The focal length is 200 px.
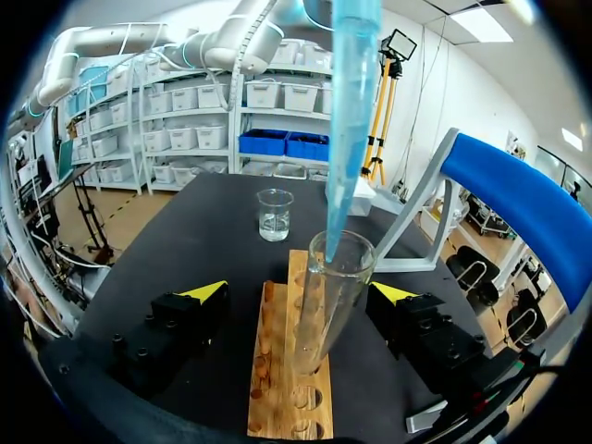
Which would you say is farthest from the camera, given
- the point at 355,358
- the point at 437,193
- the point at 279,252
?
the point at 437,193

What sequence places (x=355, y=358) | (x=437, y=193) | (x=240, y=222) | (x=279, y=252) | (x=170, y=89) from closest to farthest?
(x=355, y=358), (x=279, y=252), (x=240, y=222), (x=170, y=89), (x=437, y=193)

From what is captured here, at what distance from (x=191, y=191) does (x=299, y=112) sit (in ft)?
4.234

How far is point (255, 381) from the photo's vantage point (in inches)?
5.72

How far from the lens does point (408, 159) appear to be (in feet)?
7.330

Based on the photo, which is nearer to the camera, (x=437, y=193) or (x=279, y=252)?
(x=279, y=252)

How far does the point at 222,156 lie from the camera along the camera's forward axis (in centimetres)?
195.6

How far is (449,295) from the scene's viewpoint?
0.273m

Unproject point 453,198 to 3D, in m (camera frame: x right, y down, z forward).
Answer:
(0.251, -0.030, 0.245)

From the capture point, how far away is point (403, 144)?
2.120 metres

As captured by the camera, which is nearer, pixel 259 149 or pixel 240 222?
pixel 240 222

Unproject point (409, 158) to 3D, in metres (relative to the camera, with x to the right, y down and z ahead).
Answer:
(1.454, -0.771, 2.228)

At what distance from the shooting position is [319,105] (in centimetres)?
150.8

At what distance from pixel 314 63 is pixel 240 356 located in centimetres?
186.0

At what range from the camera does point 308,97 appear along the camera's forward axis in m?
1.370

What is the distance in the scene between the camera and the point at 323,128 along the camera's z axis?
2066 mm

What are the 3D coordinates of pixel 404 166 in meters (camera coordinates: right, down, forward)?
(1.383, -0.668, 2.259)

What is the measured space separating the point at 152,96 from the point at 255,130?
129.4cm

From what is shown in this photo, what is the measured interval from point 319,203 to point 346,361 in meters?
0.399

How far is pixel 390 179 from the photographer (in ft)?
7.837

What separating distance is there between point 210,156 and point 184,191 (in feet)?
5.596

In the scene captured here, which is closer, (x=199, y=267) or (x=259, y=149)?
(x=199, y=267)

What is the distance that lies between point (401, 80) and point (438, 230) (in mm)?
2365
